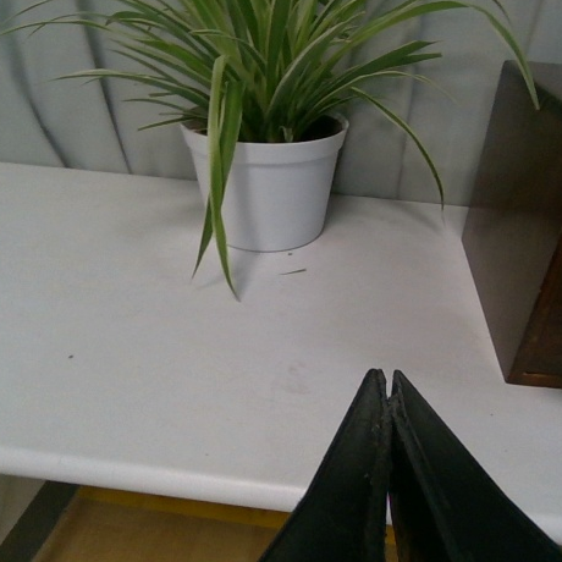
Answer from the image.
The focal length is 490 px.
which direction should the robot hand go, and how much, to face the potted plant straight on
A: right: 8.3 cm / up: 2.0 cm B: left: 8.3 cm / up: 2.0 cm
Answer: B
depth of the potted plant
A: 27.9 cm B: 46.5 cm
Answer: B
